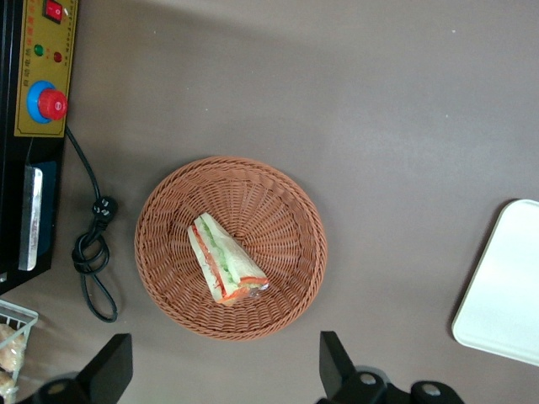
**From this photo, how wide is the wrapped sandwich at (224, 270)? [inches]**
2.8in

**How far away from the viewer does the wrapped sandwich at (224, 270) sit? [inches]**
18.1in

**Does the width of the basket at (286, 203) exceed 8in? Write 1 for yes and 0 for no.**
1

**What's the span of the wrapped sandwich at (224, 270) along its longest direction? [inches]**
5.7in

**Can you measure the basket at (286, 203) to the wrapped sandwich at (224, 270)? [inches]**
5.7in

